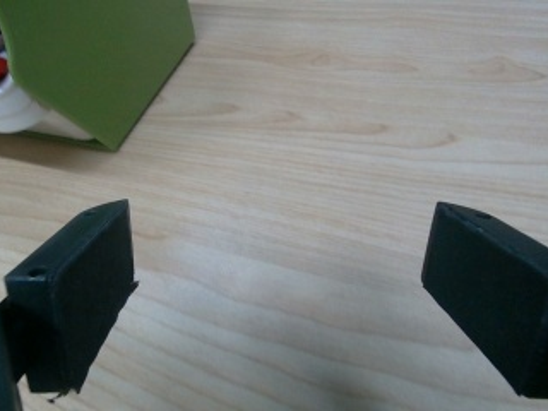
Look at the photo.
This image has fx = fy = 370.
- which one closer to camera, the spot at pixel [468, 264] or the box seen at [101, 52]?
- The spot at pixel [468, 264].
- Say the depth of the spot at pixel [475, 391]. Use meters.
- 0.125 metres.
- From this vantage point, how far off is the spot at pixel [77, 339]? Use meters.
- 0.066 metres.
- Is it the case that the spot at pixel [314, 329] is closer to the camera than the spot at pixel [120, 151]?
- Yes.
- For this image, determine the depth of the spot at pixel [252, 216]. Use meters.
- 0.171 metres.
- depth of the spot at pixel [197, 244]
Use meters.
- 0.163 metres.
